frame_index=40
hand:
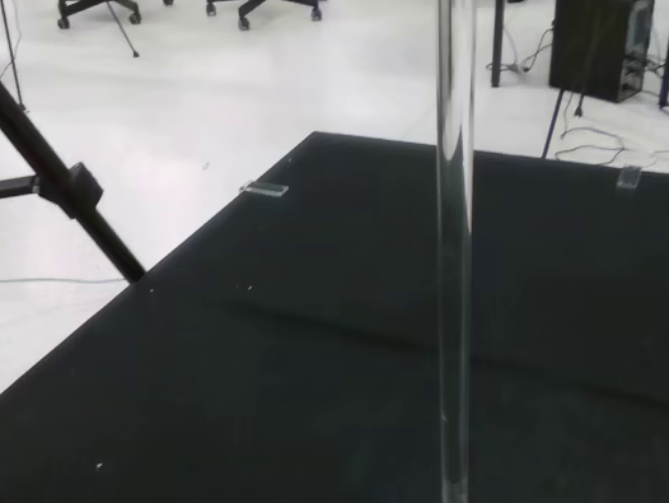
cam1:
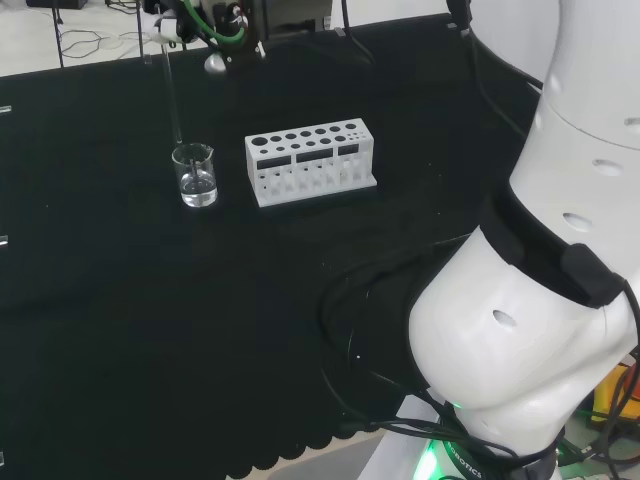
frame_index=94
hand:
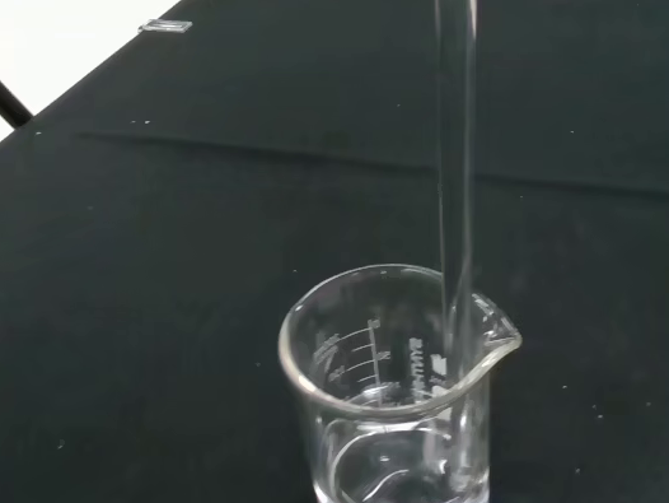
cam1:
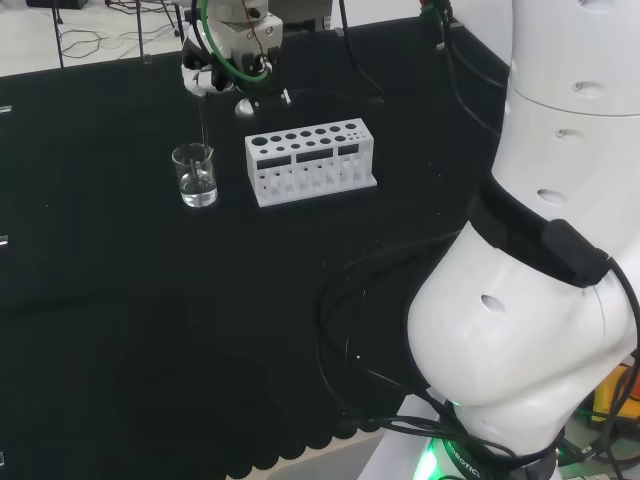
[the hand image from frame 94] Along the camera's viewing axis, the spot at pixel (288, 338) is 245 millimeters out.
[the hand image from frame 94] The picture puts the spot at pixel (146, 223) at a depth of 471 millimeters.
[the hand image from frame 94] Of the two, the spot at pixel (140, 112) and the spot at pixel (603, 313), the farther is the spot at pixel (140, 112).
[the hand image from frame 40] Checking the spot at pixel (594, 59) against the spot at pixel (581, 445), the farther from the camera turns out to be the spot at pixel (594, 59).
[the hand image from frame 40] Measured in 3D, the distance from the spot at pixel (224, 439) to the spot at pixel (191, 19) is 3821 millimeters.
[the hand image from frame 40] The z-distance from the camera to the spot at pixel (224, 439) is 478 millimeters.
